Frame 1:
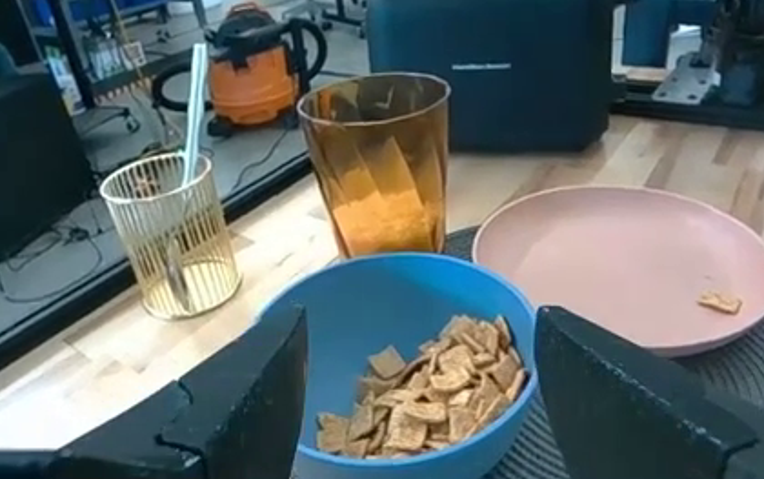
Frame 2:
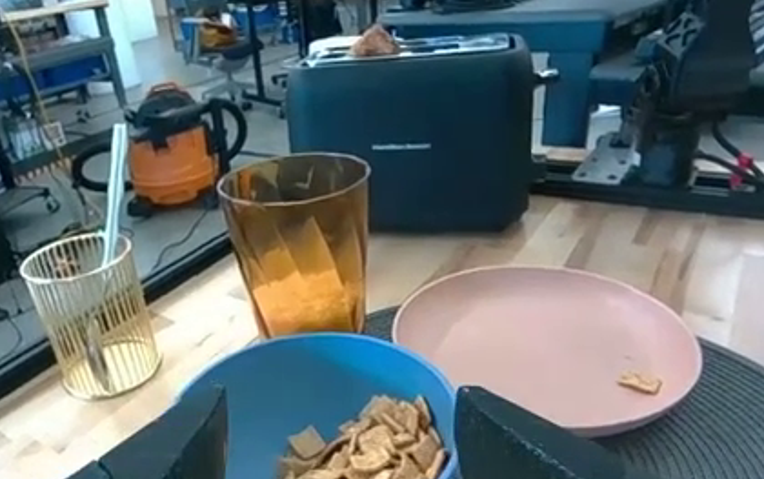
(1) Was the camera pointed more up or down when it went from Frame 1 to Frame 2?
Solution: Up
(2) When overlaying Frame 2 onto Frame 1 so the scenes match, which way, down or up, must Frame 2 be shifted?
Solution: Up
